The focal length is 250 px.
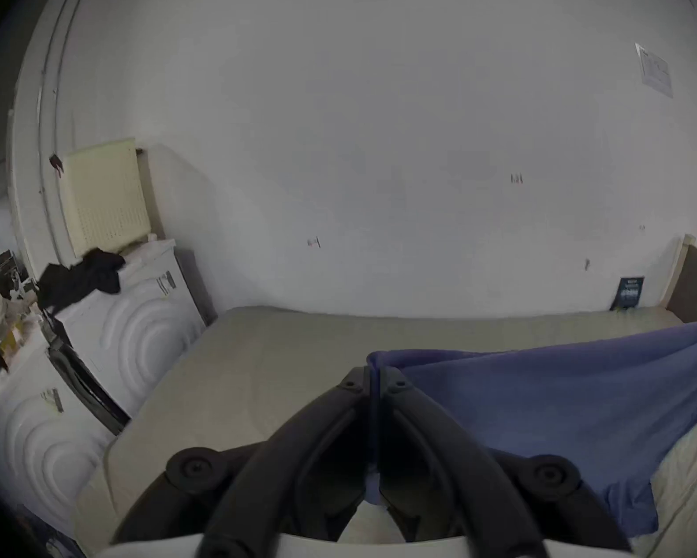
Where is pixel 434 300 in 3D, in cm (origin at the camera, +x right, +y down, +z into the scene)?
(28.7, 7.4, 80.9)

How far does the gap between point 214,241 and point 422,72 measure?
37.65 inches

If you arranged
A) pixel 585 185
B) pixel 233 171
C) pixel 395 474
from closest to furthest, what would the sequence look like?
pixel 395 474
pixel 585 185
pixel 233 171

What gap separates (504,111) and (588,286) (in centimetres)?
69.0

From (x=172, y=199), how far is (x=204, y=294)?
0.477m

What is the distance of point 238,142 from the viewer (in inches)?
28.13

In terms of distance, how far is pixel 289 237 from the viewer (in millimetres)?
838

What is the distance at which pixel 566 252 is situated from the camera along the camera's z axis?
601 mm

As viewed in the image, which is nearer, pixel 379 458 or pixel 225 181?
pixel 379 458

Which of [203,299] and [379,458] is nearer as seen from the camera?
[379,458]

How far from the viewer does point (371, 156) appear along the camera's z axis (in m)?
0.641

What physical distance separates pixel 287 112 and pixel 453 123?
19.04 inches

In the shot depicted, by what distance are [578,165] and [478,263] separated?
457 millimetres

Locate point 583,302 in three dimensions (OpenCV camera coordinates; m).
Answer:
(0.873, 0.104, 0.654)

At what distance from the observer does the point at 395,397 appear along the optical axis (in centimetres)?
8.6

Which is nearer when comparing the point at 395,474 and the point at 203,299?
the point at 395,474

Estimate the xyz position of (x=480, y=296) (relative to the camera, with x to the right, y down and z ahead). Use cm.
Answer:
(44.1, 6.4, 75.8)

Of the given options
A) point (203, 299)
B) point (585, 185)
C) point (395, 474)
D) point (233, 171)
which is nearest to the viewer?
point (395, 474)

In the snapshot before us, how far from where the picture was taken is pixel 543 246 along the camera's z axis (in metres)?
0.619

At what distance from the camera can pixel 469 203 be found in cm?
63.1

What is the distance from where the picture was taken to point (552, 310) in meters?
0.704

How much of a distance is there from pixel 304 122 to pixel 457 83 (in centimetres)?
44.7

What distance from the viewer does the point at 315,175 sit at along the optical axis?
2.334 ft
